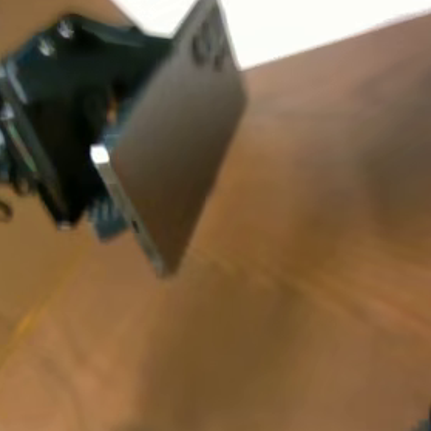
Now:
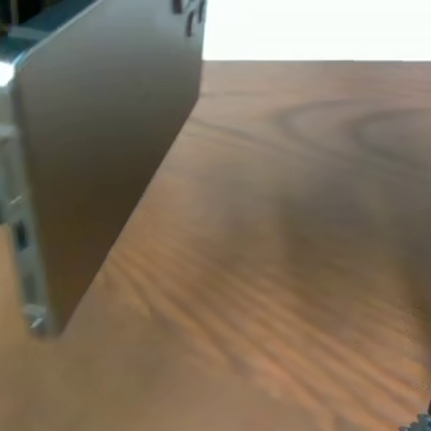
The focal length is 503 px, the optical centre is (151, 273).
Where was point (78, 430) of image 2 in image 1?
[238, 391]
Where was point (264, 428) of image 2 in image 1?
[386, 357]
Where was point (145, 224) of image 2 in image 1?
[262, 216]
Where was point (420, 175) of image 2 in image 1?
out of view
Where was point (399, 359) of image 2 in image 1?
out of view
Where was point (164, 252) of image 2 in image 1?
[281, 235]
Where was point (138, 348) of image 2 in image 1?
[274, 318]
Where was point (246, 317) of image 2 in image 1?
[358, 272]
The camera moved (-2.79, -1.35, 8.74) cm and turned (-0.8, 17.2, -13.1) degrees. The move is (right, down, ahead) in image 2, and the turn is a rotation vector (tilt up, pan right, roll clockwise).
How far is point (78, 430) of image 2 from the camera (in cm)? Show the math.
In image 1: (238, 391)
Lens distortion: small
With the camera's turn undone = (238, 391) rotated by (0.8, -17.2, 13.1) degrees = (59, 383)
Parallax in y = 383 - 430 = -47 px
Pixels from centre = 383 - 273 = 110 px
Depth = (focal length * move down - pixels from centre * move ahead) / parallax = (503 * (-1.35) - 110 * 8.74) / (-47) = (-679.05 - 961.4) / (-47) = -1640.45 / (-47) = 34.9 cm
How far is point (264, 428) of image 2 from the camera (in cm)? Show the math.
In image 1: (386, 357)
Lens distortion: small
With the camera's turn undone = (386, 357) rotated by (0.8, -17.2, 13.1) degrees = (200, 374)
Parallax in x = 200 - 264 = -64 px
Pixels from centre = 200 - 151 = 49 px
Depth = (focal length * move right - pixels from centre * move ahead) / parallax = (503 * (-2.79) - 49 * 8.74) / (-64) = (-1403.37 - 428.26) / (-64) = -1831.63 / (-64) = 28.6 cm
